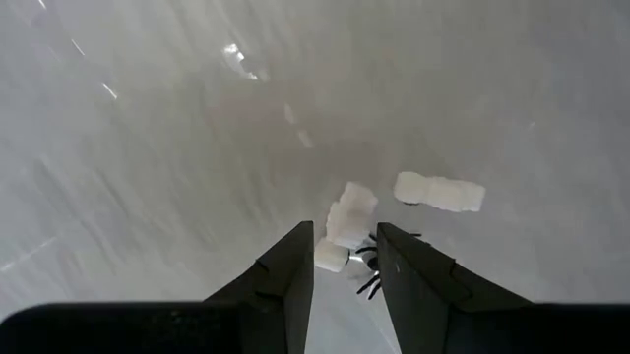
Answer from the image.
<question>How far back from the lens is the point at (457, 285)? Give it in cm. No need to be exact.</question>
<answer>The depth is 6 cm.</answer>
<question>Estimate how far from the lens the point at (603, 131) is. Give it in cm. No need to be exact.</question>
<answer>It's about 15 cm away.</answer>
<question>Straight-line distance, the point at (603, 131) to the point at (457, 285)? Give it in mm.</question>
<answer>My estimate is 151 mm.</answer>
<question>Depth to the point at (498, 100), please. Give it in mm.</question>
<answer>About 137 mm.</answer>
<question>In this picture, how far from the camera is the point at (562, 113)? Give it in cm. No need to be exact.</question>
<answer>15 cm, roughly.</answer>
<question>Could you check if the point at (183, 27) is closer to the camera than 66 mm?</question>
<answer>nope</answer>
